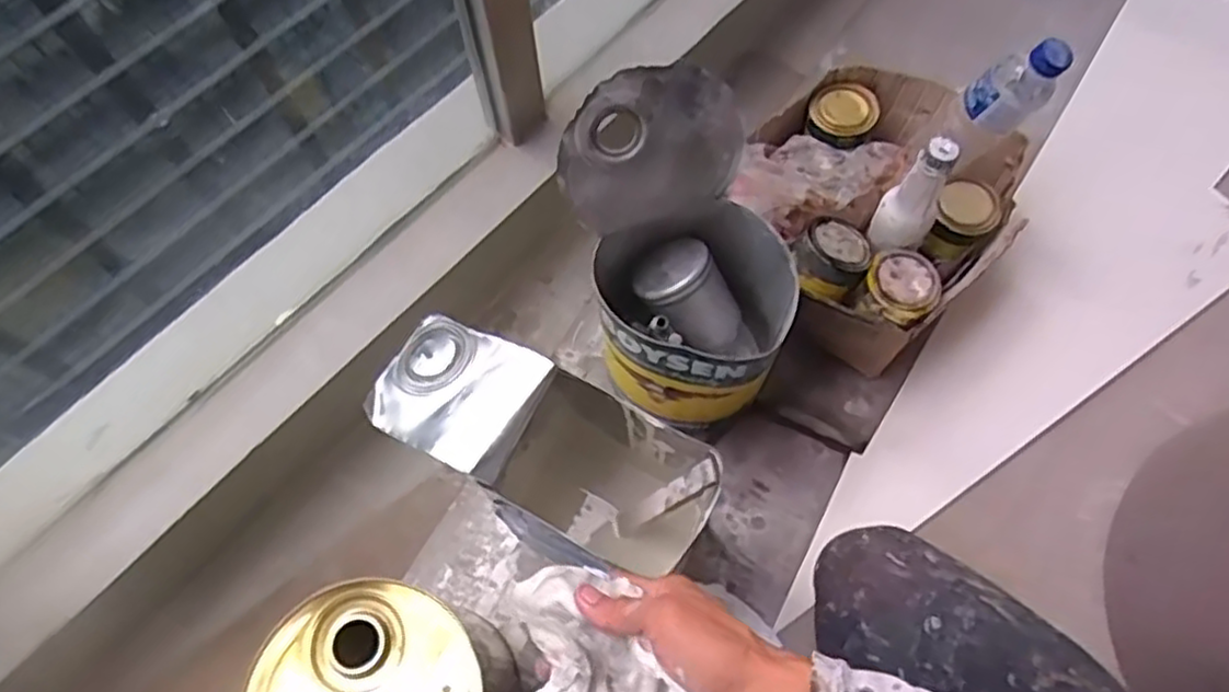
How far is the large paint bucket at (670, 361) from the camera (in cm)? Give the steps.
Edge pixels: (706, 209), (706, 426)
Physical size ≈ 19.9 cm
Apparent size = 426 − 209 = 217 px
Focal length ≈ 780 px
Depth = focal length × physical size / apparent size = 780 × 19.9 / 217 = 71.5 cm
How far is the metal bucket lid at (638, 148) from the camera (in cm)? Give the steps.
Edge pixels: (558, 148), (743, 148)
Physical size ≈ 14.8 cm
Apparent size = 743 − 558 = 185 px
Depth = focal length × physical size / apparent size = 780 × 14.8 / 185 = 62.4 cm
